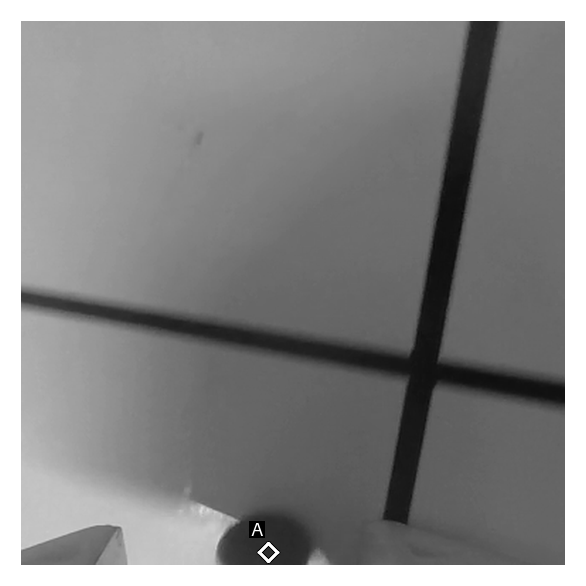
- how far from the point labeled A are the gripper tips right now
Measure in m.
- 0.01 meters.
